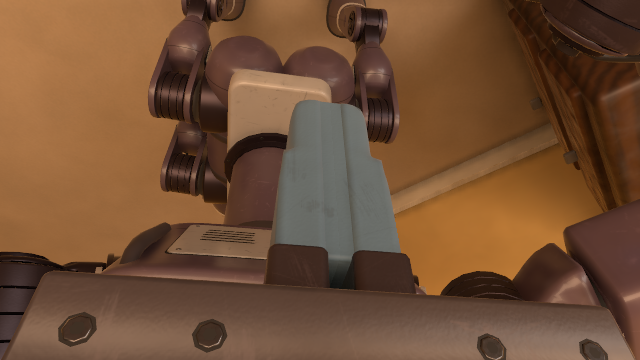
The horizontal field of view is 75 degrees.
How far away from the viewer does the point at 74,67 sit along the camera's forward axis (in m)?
1.358

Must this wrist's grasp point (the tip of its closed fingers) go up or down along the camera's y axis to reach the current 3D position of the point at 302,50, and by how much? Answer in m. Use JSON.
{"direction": "up", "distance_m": 0.246}

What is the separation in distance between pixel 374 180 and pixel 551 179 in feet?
5.196

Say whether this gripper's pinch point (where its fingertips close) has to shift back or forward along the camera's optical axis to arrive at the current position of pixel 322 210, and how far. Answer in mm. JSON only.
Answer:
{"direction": "back", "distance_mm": 43}

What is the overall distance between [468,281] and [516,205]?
1159 millimetres

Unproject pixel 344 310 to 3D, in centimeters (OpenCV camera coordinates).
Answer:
(0.4, 2.1, 6.6)

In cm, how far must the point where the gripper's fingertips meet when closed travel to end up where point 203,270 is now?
25.8

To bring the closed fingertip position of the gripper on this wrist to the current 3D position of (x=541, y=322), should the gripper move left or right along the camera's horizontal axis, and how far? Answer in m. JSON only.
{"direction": "right", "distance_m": 0.038}

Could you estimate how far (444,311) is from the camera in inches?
2.71

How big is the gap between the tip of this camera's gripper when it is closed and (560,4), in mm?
202

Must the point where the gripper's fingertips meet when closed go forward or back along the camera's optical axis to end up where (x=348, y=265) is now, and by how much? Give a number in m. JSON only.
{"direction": "back", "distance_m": 0.048}

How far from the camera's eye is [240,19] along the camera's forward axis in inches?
49.46

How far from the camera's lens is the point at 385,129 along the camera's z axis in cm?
87.3

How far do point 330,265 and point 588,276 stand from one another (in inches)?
16.17

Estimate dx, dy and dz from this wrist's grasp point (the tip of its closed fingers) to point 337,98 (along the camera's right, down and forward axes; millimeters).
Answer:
(34, -148, 676)

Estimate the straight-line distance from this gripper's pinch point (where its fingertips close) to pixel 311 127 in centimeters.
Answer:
2.5

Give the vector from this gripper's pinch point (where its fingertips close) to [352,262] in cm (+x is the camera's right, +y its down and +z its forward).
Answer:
(0.7, 2.5, -5.0)

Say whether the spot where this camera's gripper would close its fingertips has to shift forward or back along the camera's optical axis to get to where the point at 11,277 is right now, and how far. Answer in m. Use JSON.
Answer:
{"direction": "forward", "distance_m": 0.215}

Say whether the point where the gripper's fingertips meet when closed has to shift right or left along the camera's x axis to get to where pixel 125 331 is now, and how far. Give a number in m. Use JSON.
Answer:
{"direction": "left", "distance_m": 0.027}

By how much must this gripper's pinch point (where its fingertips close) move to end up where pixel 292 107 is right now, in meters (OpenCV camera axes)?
(-0.050, -0.123, 0.631)
